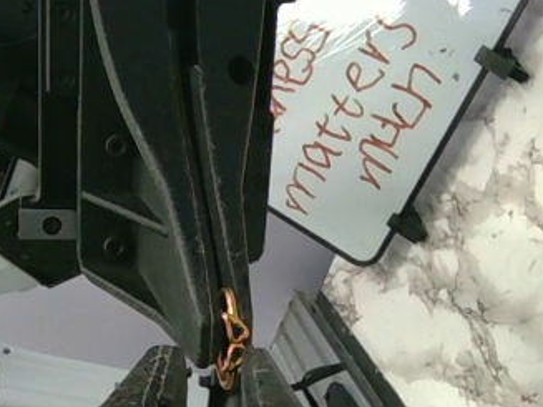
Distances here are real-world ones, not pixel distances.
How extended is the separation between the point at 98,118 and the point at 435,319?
410 mm

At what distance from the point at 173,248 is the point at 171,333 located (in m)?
0.022

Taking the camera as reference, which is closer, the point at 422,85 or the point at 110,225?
the point at 110,225

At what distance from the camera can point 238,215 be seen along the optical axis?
17.3 cm

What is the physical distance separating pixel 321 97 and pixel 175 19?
1.447 ft

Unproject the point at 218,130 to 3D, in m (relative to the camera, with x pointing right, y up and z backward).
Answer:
(-0.014, 0.018, -0.185)

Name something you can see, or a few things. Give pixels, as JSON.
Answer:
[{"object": "ring", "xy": [234, 334]}]

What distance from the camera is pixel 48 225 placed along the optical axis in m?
0.223

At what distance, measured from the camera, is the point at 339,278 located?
2.483ft

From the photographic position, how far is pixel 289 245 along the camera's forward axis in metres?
0.833

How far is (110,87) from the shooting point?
0.678ft

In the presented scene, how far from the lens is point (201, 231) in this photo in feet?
0.548

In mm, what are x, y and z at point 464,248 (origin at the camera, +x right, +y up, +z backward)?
(147, -35, -558)

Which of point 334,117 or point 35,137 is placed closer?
point 35,137

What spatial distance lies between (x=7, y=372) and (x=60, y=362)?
0.125 ft

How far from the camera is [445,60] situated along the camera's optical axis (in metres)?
0.583

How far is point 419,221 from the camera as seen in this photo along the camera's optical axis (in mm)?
627

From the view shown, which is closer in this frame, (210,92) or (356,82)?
(210,92)
